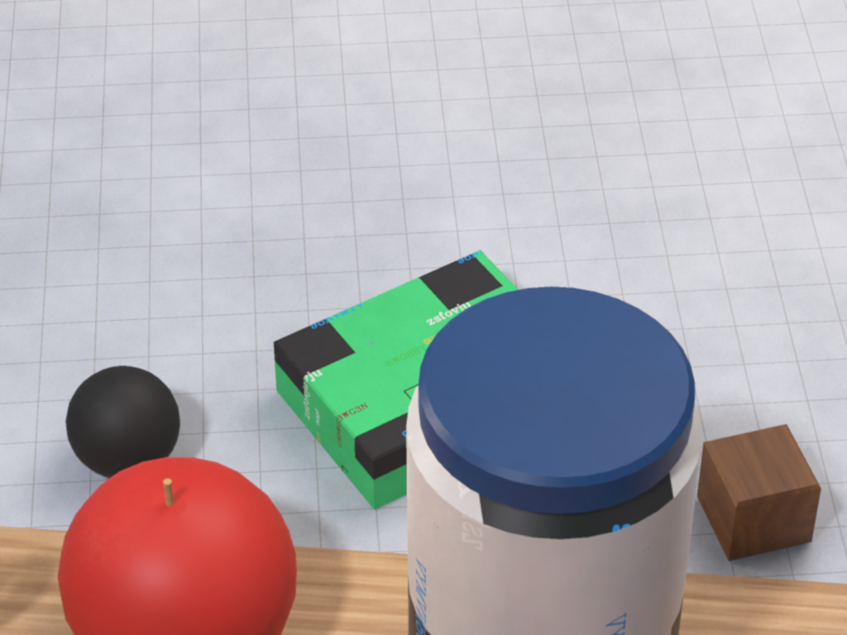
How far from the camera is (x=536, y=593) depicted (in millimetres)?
683

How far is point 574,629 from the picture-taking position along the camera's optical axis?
69.5 cm

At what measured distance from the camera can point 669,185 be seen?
3.130 ft

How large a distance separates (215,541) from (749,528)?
0.19m

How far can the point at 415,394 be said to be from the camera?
0.70 metres

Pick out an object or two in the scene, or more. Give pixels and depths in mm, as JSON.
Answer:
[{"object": "ball", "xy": [122, 419], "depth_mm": 817}]

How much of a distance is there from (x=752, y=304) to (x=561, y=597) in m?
0.25

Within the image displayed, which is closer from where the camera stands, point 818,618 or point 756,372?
point 818,618

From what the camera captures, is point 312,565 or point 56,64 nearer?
point 312,565

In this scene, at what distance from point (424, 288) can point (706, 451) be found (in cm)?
12.5

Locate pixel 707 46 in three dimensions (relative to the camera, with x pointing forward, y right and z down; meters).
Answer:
(1.017, 0.121, -0.115)

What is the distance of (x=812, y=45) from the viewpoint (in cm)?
101.7

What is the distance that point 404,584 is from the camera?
809 mm

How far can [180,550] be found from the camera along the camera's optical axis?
733mm

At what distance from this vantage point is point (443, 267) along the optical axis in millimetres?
881

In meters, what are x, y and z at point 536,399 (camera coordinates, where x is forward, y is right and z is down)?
(0.675, 0.032, 0.023)

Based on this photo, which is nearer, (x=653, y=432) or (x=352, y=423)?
(x=653, y=432)

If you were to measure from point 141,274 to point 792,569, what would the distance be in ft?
0.90
